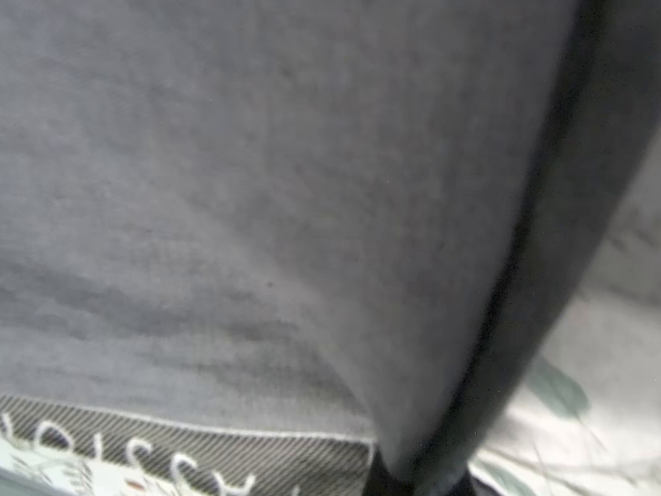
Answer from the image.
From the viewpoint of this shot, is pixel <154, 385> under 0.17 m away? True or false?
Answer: true
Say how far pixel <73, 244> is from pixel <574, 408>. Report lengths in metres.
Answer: It's about 0.107 m.
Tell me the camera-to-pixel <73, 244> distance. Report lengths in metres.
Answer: Looks like 0.095 m.
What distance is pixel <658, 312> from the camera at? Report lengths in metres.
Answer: Roughly 0.073 m.
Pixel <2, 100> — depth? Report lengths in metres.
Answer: Pixel <2, 100> sits about 0.077 m away.
